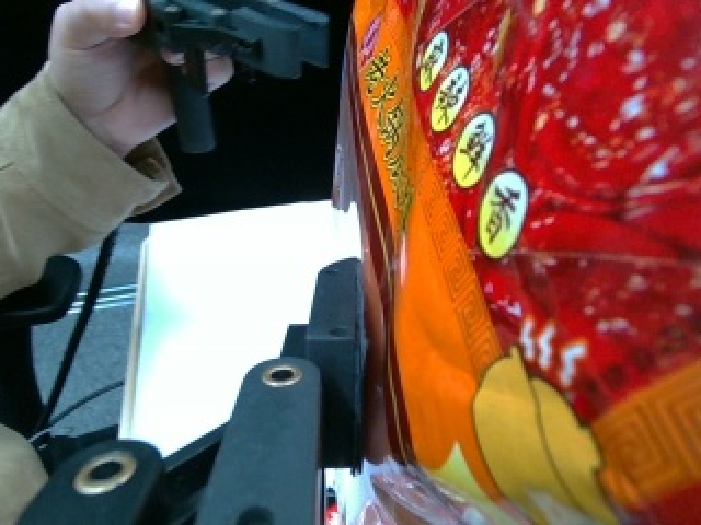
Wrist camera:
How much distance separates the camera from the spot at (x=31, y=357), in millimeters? 541 mm
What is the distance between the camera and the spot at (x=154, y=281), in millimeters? 479 mm
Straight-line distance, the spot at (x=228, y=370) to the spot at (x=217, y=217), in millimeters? 220 mm
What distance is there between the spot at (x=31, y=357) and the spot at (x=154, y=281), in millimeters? 195 mm
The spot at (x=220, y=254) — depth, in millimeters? 509 mm
